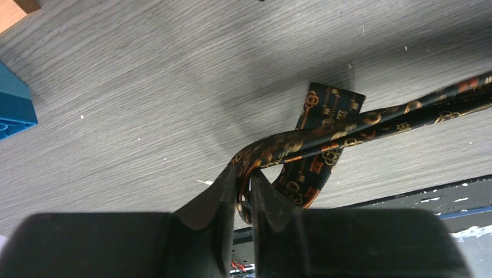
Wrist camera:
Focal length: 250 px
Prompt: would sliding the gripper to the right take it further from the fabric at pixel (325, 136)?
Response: no

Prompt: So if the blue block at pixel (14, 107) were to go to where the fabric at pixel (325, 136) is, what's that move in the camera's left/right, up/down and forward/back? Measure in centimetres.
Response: right by 19.6 cm, down by 1.9 cm, back by 2.3 cm

